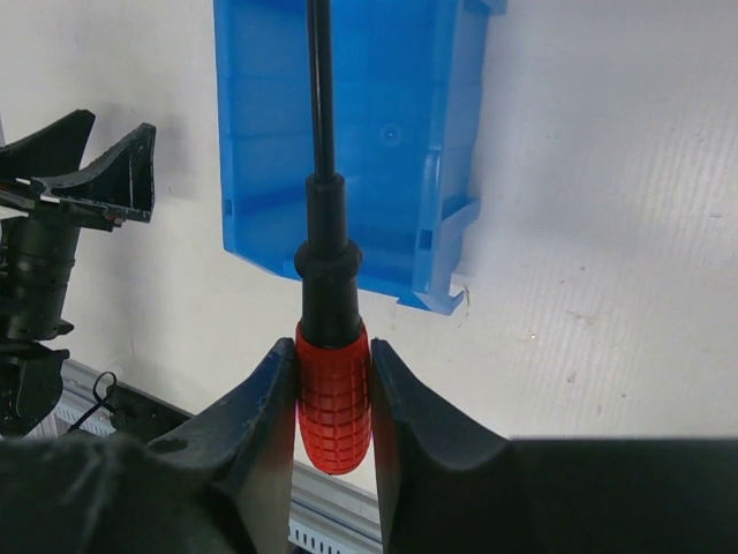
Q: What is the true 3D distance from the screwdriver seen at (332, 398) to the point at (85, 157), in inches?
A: 21 inches
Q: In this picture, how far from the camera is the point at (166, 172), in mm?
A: 505 millimetres
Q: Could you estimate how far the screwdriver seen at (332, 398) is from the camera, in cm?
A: 14 centimetres
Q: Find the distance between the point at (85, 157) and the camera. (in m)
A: 0.55 metres
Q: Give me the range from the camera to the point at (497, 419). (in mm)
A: 417 millimetres
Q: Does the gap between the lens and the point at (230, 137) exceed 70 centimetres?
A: nope
